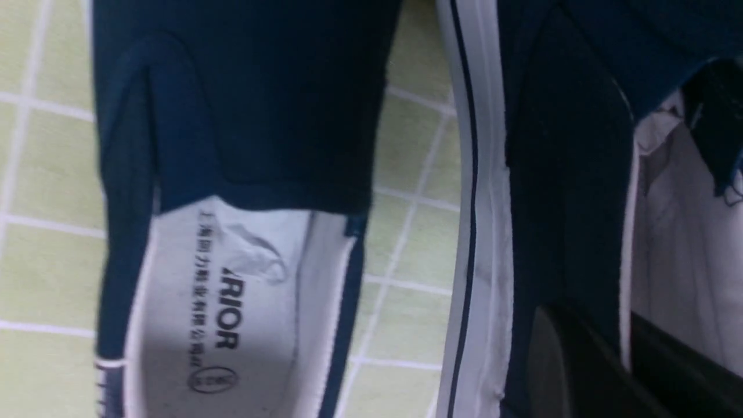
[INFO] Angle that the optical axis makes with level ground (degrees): 64
